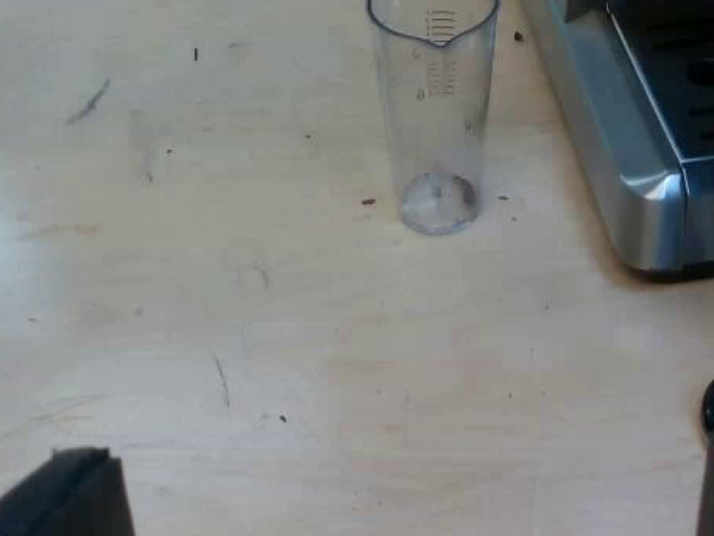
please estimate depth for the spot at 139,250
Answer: 44.9 centimetres.
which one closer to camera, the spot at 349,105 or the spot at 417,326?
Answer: The spot at 417,326 is closer to the camera.
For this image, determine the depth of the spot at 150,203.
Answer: I'd say 46.9 centimetres.
